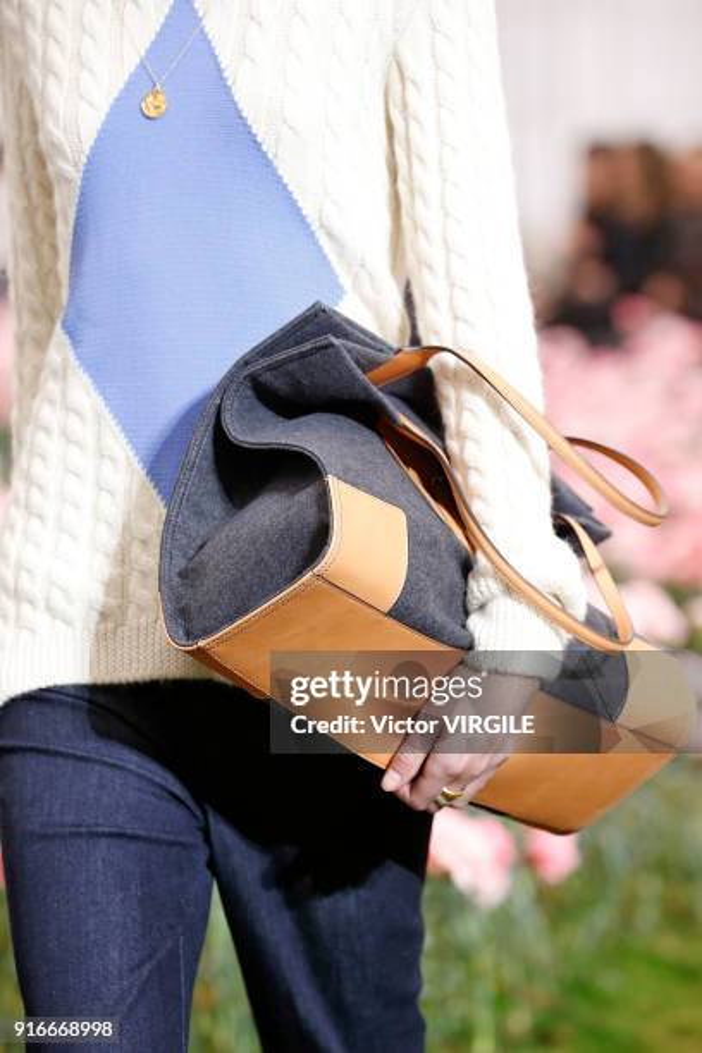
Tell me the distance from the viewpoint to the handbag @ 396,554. 161 centimetres.
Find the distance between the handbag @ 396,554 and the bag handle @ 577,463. 18 centimetres.
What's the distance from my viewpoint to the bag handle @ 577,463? 171 centimetres.
